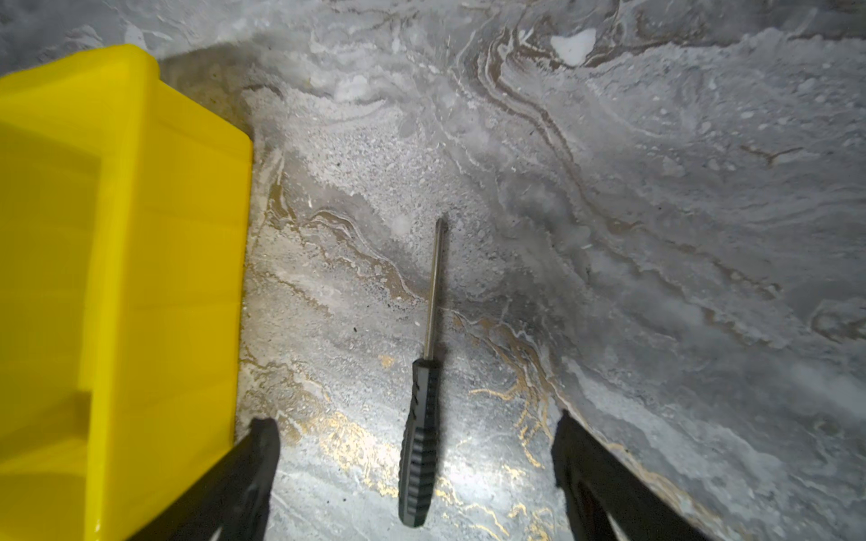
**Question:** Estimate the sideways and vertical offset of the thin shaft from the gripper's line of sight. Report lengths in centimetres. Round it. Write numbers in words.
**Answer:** one centimetre to the right; three centimetres up

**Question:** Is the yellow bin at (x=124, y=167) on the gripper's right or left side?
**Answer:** left

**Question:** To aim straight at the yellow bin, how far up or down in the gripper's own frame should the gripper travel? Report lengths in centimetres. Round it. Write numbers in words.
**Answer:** six centimetres up

